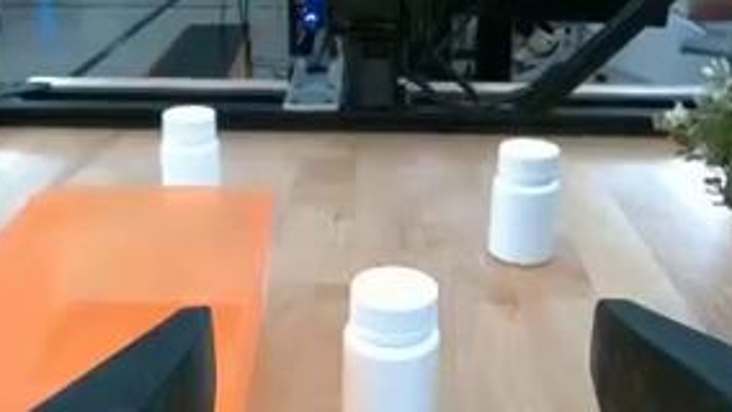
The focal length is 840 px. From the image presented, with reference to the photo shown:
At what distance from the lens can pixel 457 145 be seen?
0.707 m

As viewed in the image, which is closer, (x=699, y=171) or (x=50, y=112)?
(x=699, y=171)

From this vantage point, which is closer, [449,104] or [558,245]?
[558,245]

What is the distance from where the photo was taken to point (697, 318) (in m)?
0.459

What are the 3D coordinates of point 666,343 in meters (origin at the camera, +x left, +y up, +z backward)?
(-0.032, -0.015, -0.091)

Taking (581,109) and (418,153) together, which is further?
(581,109)

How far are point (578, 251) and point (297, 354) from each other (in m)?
0.205

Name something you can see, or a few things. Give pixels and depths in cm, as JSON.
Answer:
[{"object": "basket", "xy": [88, 330], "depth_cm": 43.6}]

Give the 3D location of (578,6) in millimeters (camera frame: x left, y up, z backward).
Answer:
(-306, 289, -1216)

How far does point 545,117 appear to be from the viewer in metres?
0.745

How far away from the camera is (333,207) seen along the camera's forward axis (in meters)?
0.590

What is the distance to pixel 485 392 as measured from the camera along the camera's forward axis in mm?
394

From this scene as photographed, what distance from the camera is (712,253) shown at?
527 millimetres

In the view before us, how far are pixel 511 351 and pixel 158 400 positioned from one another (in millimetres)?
364

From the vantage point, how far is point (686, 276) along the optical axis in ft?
1.647

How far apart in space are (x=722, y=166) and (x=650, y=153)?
36.3 centimetres

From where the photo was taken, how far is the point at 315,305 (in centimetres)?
46.5

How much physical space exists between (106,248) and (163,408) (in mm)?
389
